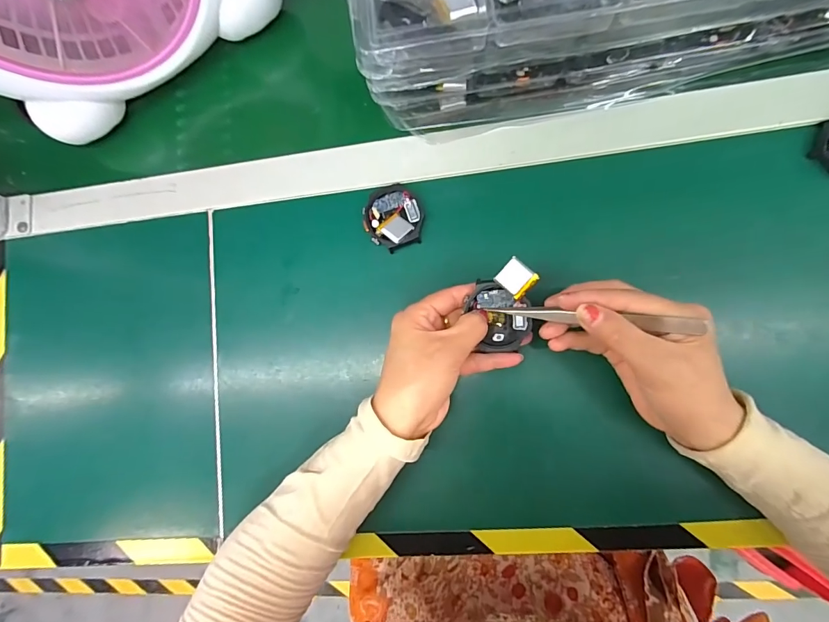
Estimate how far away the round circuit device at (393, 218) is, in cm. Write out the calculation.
Edge pixels: (393, 184), (393, 252)
Physical size ≈ 5.7 cm
Size in the image = 252 - 184 = 68 px
Focal length ≈ 400 px
Depth = focal length · physical size / size in the image = 400 · 5.7 / 68 = 33.5 cm
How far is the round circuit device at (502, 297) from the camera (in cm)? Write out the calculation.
Edge pixels: (513, 256), (512, 351)
Physical size ≈ 6.9 cm
Size in the image = √((513 - 512)² + (351 - 256)²) = 95 px
Depth = focal length · physical size / size in the image = 400 · 6.9 / 95 = 29.1 cm
